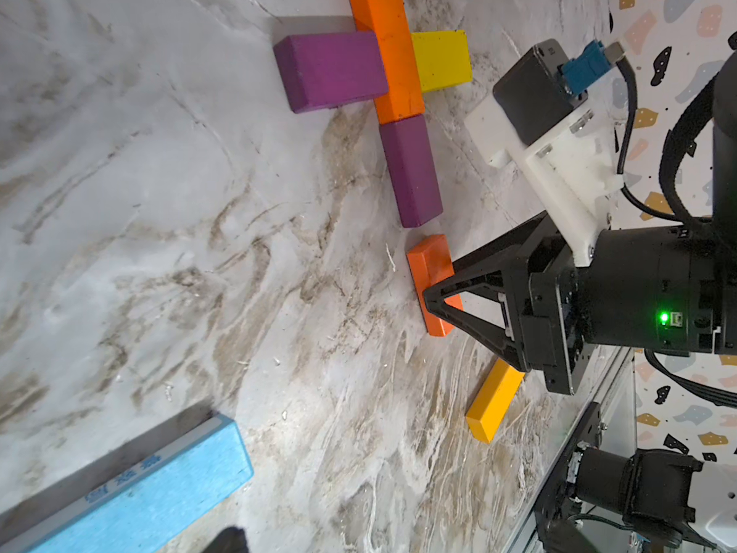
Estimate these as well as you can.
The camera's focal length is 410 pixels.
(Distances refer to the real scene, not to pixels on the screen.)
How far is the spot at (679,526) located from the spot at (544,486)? 13.2 cm.
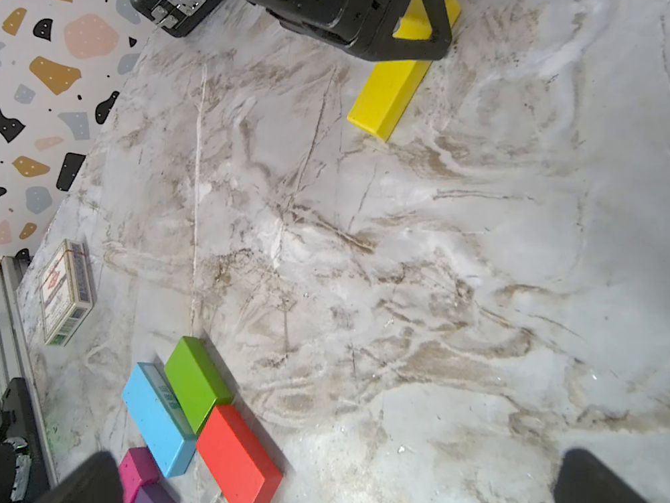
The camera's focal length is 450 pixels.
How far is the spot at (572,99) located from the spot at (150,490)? 35.1 cm.
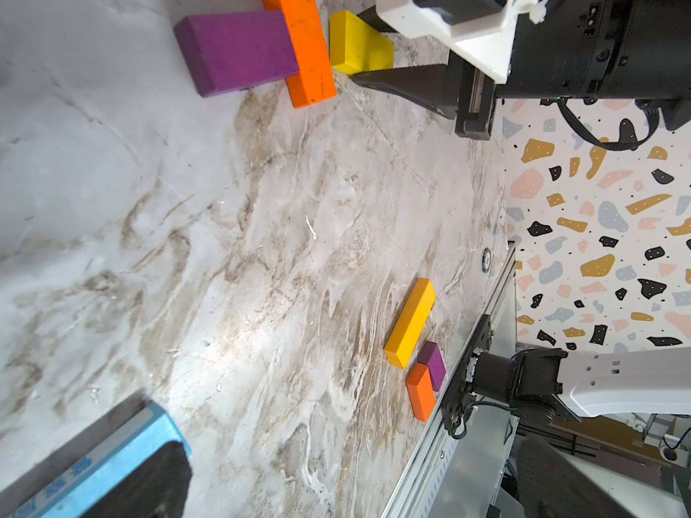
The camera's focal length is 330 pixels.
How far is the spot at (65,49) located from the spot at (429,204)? 31.7 cm.
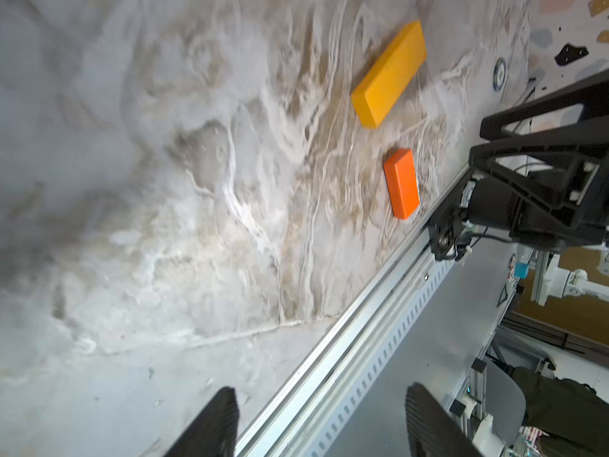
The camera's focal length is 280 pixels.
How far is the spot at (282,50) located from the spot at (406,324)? 33.1 cm.
